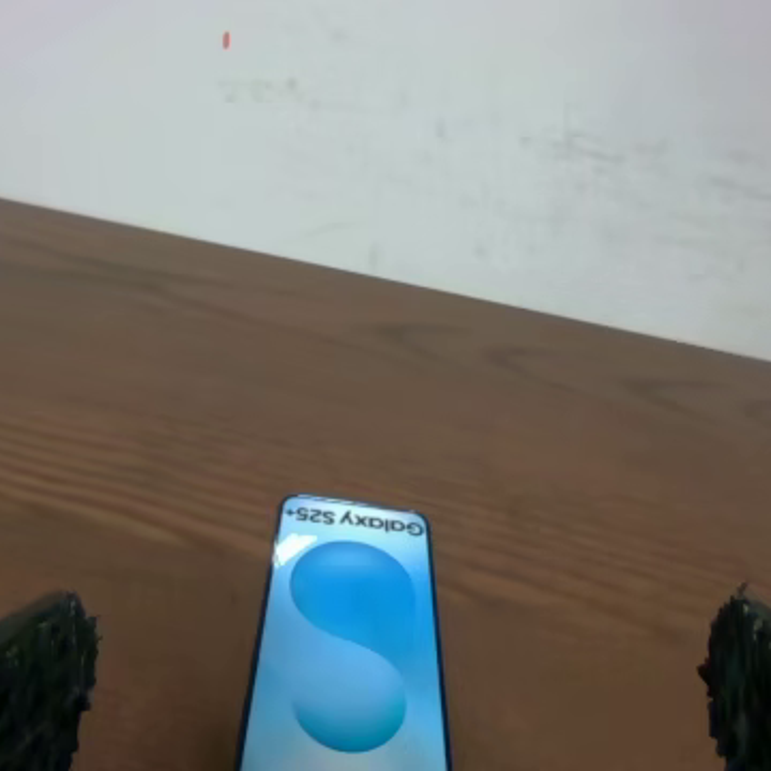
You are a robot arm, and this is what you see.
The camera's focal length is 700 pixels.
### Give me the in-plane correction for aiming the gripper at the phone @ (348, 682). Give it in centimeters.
2.2 centimetres left and 14.7 centimetres down in the end effector's frame.

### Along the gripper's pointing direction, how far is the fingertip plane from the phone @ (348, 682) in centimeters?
I'd say 11.9 centimetres.

